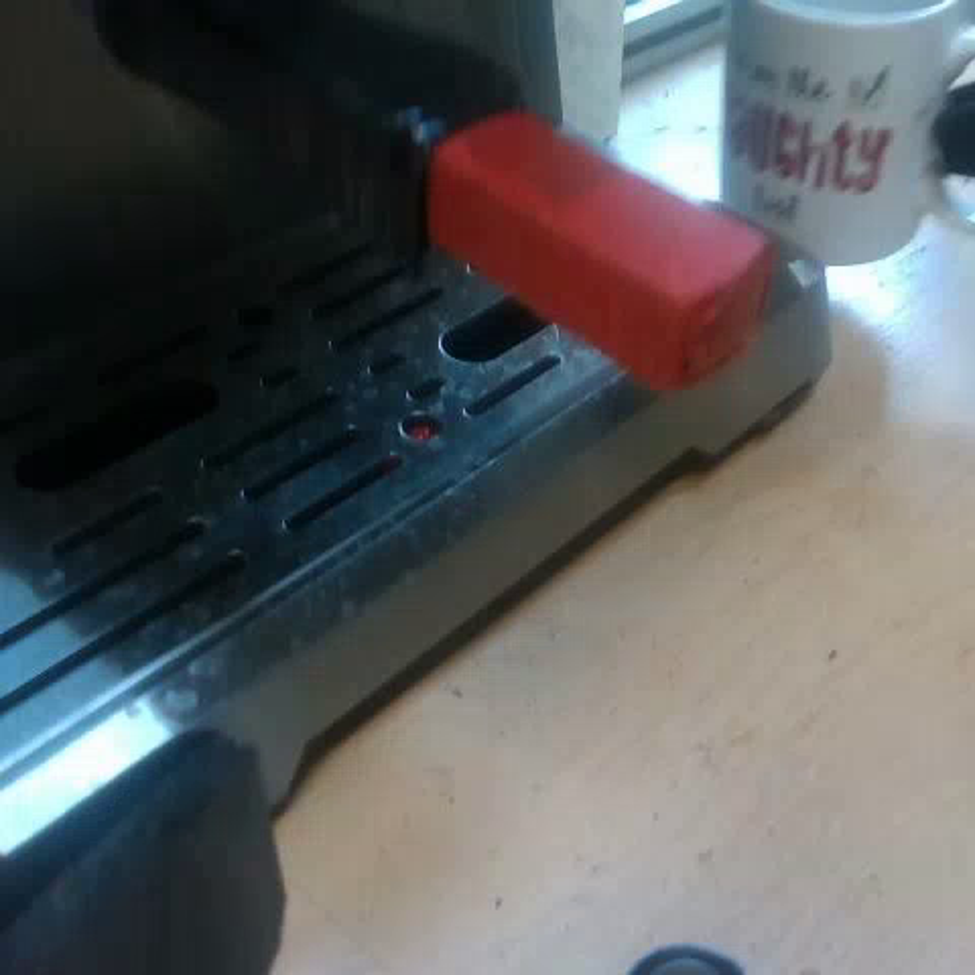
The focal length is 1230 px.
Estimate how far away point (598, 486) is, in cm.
35.1
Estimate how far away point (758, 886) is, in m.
0.303
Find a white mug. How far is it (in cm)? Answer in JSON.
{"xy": [837, 82], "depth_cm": 37.0}
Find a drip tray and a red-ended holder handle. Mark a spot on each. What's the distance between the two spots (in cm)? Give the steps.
Drip tray: pixel (287, 472), depth ≈ 31.0 cm
Red-ended holder handle: pixel (657, 275), depth ≈ 15.3 cm
Difference across the image ≈ 9.6 cm
Depth difference = 31.0 − 15.3 = 15.7 cm
Total distance = √(difference across the image² + depth difference²) = √(9.6² + 15.7²) = 18.4 cm
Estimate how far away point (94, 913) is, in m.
0.088
